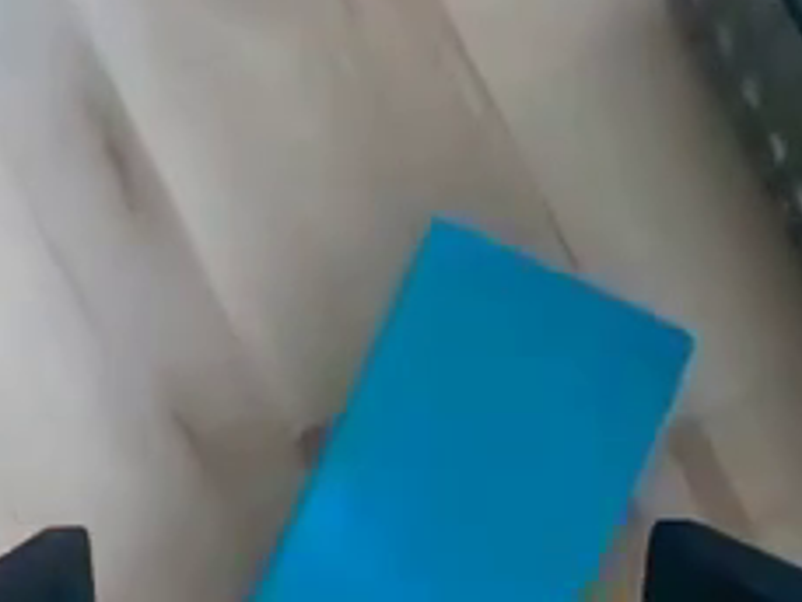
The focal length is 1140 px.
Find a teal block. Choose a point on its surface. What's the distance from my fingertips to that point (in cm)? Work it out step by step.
Where the fingertips would meet: at (394, 568), depth ≈ 10.9 cm
Teal block: at (457, 512), depth ≈ 13.3 cm
Ahead = object depth - fingertip depth = 13.3 - 10.9 = 2.4 cm
Right of the fingertips ≈ 1.0 cm
Down from the fingertips ≈ -0.2 cm
Distance = sqrt(ahead^2 + right^2 + down^2) = sqrt(2.4^2 + 1.0^2 + (-0.2)^2) = 2.6 cm
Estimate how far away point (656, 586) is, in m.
0.104
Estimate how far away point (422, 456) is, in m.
0.134
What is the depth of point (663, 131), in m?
0.151
